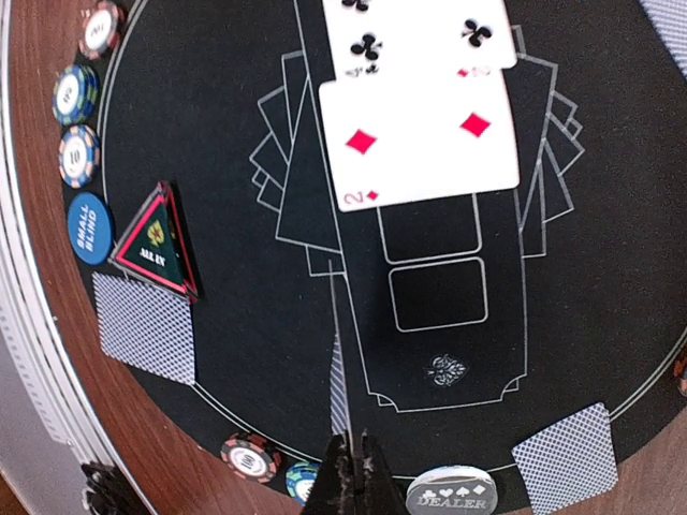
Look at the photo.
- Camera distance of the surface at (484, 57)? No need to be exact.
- 14 cm
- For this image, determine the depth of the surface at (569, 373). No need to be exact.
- 17 cm
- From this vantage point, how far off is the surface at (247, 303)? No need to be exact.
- 19 cm
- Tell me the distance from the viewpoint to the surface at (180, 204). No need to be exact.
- 19 cm
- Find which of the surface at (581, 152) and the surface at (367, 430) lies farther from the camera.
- the surface at (367, 430)
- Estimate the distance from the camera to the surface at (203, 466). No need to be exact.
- 24 cm
